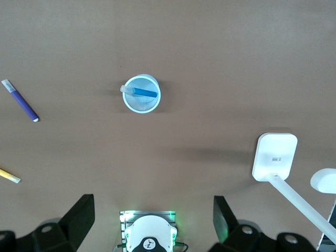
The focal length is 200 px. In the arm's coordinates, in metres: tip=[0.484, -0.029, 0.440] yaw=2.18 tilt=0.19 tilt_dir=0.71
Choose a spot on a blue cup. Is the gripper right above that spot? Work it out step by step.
Blue cup: pixel (141, 110)
Going straight down, the gripper lands at: (160, 101)
Offset right in the image ≈ -0.048 m
Offset up in the image ≈ -0.007 m
Image right, in the arm's axes = (cos(yaw), sin(yaw)) = (cos(2.18), sin(2.18)) = (-0.572, 0.820)
Image up, in the arm's axes = (-sin(yaw), cos(yaw)) = (-0.820, -0.572)
Move = offset right · image right + offset up · image up = -0.048 · (-0.572, 0.820) + (-0.007) · (-0.820, -0.572) = (0.033, -0.035) m
New position = tip + move = (0.484, -0.029) + (0.033, -0.035) = (0.517, -0.064) m
Distance to move = √(0.033² + (-0.035)²) = 0.048 m
Lined up (within 0.02 m)? 0.048 ≥ 0.02, so no
